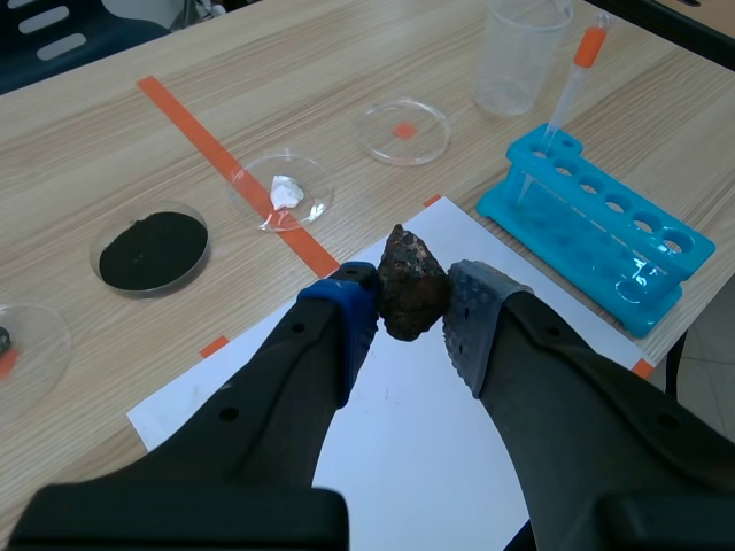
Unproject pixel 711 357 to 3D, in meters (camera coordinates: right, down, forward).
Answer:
(0.717, 0.156, 0.942)

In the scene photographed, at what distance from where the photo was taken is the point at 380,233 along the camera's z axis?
0.375 metres

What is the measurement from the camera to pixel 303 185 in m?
0.401

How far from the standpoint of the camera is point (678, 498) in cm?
5.5

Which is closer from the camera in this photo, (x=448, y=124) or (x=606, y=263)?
(x=606, y=263)

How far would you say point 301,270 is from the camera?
35.2 cm

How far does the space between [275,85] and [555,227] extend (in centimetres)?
32.3

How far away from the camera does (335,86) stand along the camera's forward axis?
0.481 meters

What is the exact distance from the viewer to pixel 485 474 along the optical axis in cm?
27.5

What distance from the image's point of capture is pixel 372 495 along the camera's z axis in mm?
267

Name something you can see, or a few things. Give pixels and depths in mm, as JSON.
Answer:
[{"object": "white paper", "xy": [396, 460], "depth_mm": 278}, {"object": "brown mineral", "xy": [412, 286], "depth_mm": 136}]

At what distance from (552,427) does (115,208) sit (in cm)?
39.3

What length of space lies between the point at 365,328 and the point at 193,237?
0.272 meters

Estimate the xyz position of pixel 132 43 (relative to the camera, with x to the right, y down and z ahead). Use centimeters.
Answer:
(-55.0, -55.6, 102.9)

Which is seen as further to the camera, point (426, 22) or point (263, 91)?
point (426, 22)

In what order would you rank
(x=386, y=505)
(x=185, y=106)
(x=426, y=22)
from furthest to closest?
(x=426, y=22)
(x=185, y=106)
(x=386, y=505)

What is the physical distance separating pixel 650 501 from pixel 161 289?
0.340 metres

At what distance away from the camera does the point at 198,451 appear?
7.0cm
